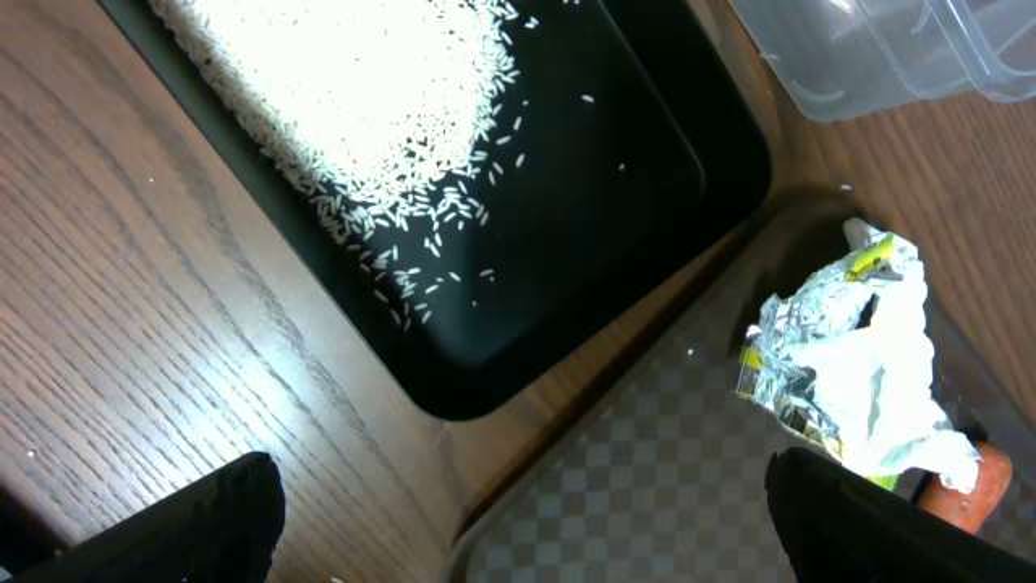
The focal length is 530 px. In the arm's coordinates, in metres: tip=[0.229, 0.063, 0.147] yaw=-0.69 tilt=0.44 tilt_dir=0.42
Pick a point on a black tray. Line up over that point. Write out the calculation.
Black tray: pixel (599, 227)
Going straight down, the gripper lands at: (453, 341)
Error right in the image ≈ 0.070 m
Error up in the image ≈ 0.055 m
Image right, in the arm's axes = (cos(yaw), sin(yaw)) = (cos(-0.69), sin(-0.69)) = (0.771, -0.637)
Image up, in the arm's axes = (-sin(yaw), cos(yaw)) = (0.637, 0.771)
Move = error right * image right + error up * image up = 0.070 * (0.771, -0.637) + 0.055 * (0.637, 0.771) = (0.089, -0.002) m
New position = tip + move = (0.229, 0.063) + (0.089, -0.002) = (0.318, 0.061) m
Length of the move = sqrt(0.089^2 + (-0.002)^2) = 0.089 m
Lined up to begin with (within 0.02 m)? 0.089 >= 0.02, so no
